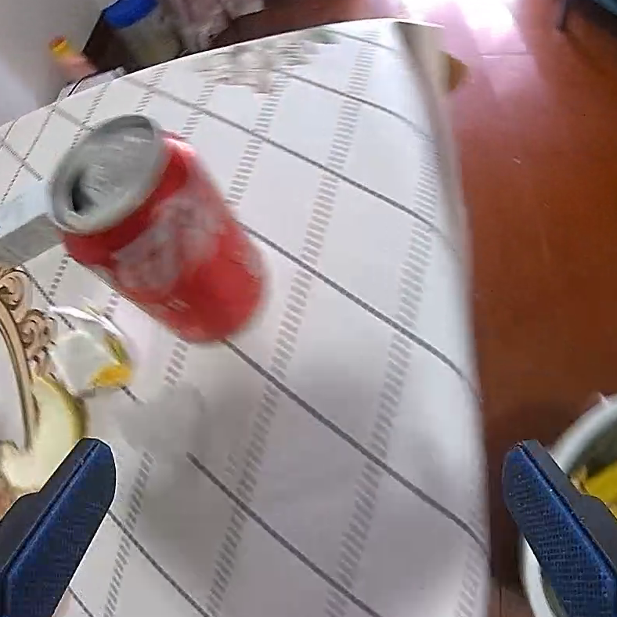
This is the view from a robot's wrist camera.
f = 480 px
The red cola can has a width of 55 mm.
The distance between the lens and the red cola can is 149 mm.
